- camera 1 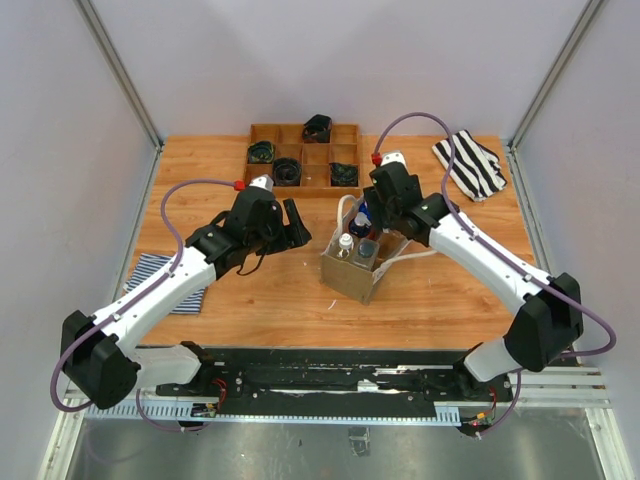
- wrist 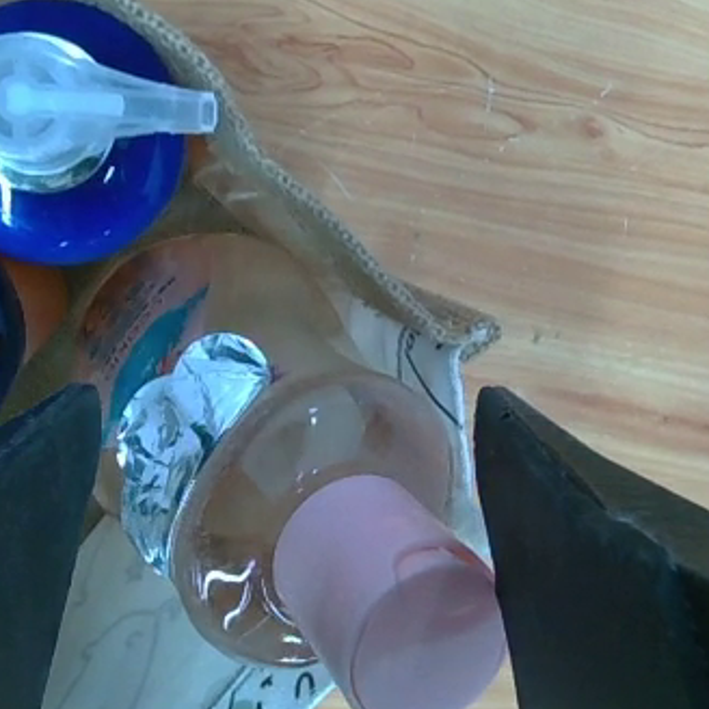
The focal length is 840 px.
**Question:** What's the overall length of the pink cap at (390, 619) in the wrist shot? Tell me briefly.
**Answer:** 3.8cm, roughly.

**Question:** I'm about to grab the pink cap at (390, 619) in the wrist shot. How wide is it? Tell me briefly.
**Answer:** Approximately 2.7cm.

